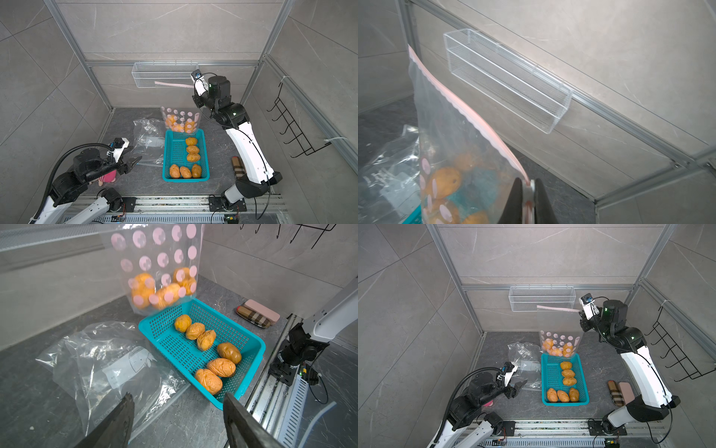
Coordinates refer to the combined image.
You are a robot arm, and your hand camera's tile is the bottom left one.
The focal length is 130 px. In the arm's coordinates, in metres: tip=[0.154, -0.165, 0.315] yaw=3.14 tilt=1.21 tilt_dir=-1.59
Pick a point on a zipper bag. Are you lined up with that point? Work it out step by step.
Zipper bag: pixel (158, 262)
Where the gripper would land if it went straight down: (172, 438)
Offset right in the image ≈ -0.045 m
Offset up in the image ≈ 0.285 m
Image right, in the arm's axes = (cos(yaw), sin(yaw)) = (cos(3.14), sin(3.14)) = (-1.000, 0.002)
Image up, in the arm's axes = (-sin(yaw), cos(yaw)) = (-0.002, -1.000)
Move = offset right × image right + offset up × image up = -0.045 × (-1.000, 0.002) + 0.285 × (-0.002, -1.000) = (0.044, -0.285) m
Goal = tip + move = (0.154, -0.165) + (0.044, -0.285) = (0.198, -0.450) m
Distance to move = √(0.044² + (-0.285)²) = 0.288 m
Lined up (within 0.02 m)? 0.288 ≥ 0.02, so no
